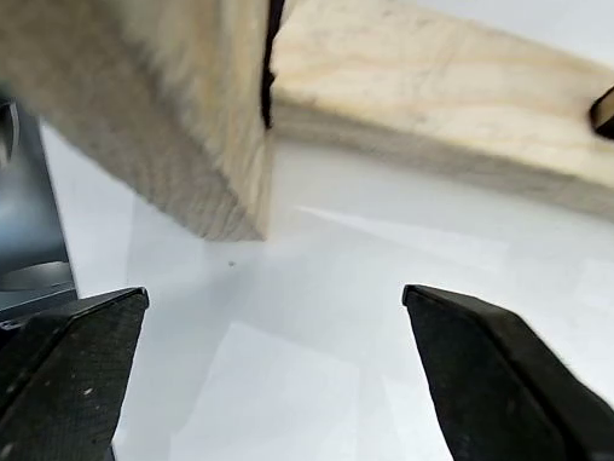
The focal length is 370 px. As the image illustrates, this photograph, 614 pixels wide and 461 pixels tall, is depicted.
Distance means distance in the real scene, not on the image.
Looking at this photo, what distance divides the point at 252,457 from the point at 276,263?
6.7cm

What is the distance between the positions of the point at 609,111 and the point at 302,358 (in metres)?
0.119

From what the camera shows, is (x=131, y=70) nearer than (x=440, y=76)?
Yes

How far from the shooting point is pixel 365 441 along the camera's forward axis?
11.9 centimetres

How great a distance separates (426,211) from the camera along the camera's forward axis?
0.450 feet

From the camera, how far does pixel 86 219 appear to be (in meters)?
0.132

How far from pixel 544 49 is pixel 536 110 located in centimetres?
2.0

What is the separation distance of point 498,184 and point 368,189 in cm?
4.3

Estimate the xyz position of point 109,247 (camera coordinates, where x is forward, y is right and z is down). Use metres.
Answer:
(0.129, -0.072, 0.006)

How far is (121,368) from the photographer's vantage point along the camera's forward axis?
7.8cm

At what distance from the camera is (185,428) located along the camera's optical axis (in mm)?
117

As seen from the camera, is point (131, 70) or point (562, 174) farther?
point (562, 174)

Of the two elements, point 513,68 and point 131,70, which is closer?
point 131,70

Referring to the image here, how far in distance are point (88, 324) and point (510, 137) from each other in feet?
0.401

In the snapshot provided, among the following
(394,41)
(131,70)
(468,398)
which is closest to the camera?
(131,70)

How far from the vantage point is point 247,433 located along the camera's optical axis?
118mm

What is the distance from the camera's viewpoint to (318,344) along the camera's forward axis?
12.7 centimetres

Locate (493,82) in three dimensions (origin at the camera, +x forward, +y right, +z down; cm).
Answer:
(11.9, 5.5, -4.3)

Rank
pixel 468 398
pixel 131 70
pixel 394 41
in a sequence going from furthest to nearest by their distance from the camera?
1. pixel 394 41
2. pixel 468 398
3. pixel 131 70

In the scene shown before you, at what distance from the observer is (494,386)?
6.2 cm

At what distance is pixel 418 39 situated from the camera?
4.66 inches

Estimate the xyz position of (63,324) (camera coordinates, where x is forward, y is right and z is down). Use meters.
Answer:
(0.062, -0.044, 0.017)

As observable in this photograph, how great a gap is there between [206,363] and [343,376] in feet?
0.159
